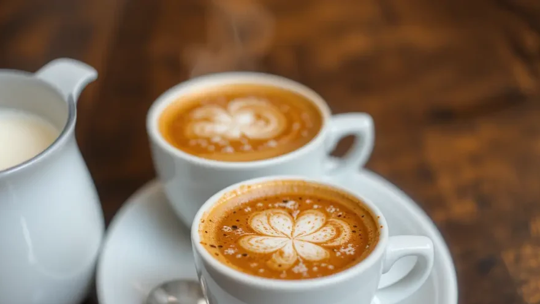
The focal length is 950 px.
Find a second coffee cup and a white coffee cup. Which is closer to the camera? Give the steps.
Second coffee cup: pixel (246, 136), depth: about 44.8 cm
White coffee cup: pixel (309, 300), depth: about 33.3 cm
Compare the depths: 33.3 < 44.8
Closer to the camera: white coffee cup
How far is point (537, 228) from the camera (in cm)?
43.9
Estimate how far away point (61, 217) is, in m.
0.38
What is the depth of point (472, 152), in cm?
49.7
